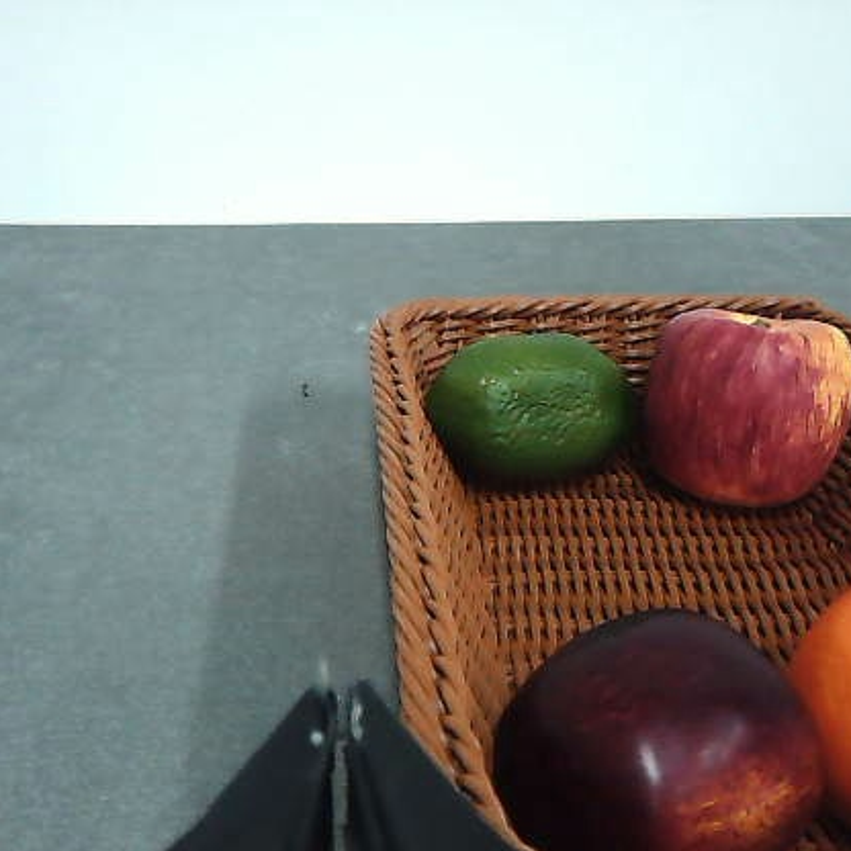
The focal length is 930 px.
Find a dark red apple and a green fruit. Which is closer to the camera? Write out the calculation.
Dark red apple: at (659, 755), depth: about 18.7 cm
Green fruit: at (522, 408), depth: about 34.0 cm
Depths: 18.7 < 34.0
Closer to the camera: dark red apple
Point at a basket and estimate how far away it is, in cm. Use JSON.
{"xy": [500, 573], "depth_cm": 32.4}
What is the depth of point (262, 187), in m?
0.70
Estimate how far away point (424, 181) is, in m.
0.70
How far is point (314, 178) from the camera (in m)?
0.70
